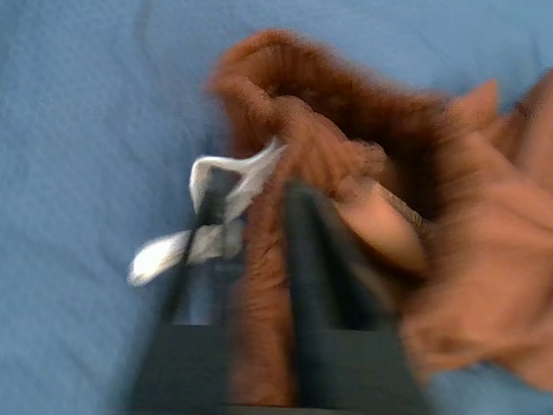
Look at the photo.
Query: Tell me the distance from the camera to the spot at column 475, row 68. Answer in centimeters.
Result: 44
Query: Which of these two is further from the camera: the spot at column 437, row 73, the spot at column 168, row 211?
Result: spot at column 437, row 73
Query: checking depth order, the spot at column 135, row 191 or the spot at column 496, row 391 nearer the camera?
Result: spot at column 135, row 191
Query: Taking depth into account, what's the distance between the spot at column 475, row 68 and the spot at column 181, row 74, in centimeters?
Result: 28
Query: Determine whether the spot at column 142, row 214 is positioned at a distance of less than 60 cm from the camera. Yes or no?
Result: yes
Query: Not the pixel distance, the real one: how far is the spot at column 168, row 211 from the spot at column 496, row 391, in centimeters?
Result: 27
